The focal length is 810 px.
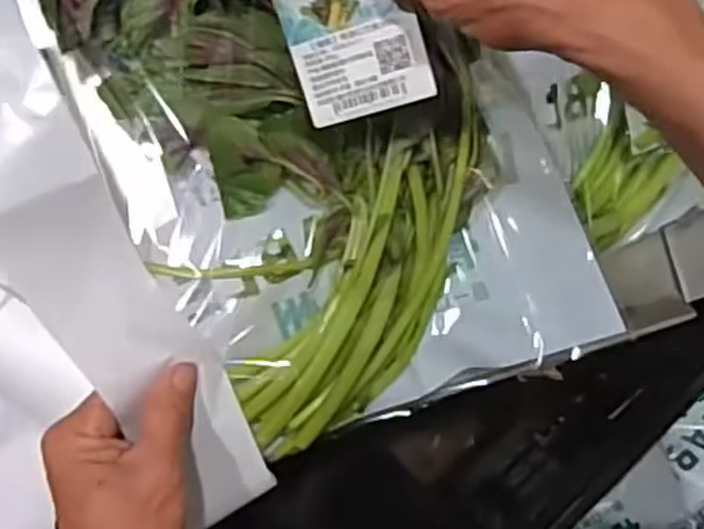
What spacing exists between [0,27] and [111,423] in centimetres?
20.6

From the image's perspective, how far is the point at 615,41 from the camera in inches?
11.19

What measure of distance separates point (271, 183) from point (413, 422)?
0.930 m

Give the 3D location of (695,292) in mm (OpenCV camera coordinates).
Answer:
(233, 18, 562)

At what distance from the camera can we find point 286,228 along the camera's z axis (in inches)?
18.17

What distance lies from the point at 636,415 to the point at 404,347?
39.4 cm

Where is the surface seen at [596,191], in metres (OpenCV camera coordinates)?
(0.150, -0.045, 0.502)

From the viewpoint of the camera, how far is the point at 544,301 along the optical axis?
1.474 feet

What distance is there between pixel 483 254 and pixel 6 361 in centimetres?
28.7

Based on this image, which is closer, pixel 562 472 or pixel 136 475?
pixel 136 475

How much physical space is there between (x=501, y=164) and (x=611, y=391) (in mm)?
469

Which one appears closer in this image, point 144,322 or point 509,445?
point 144,322

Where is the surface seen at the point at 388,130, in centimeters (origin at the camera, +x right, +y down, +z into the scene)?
(1.9, -7.0, 41.8)

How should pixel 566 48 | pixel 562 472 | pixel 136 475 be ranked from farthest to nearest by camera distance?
pixel 562 472 → pixel 136 475 → pixel 566 48

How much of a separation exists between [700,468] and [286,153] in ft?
1.983

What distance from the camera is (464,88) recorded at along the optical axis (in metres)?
0.418

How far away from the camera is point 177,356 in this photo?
43.4cm

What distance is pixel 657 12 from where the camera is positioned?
0.281 m

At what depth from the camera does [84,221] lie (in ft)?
1.314

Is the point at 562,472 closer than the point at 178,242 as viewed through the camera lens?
No

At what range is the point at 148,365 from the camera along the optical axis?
421mm

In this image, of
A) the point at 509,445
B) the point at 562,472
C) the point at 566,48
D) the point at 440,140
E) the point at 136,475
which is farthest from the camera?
the point at 509,445

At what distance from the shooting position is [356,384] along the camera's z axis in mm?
451
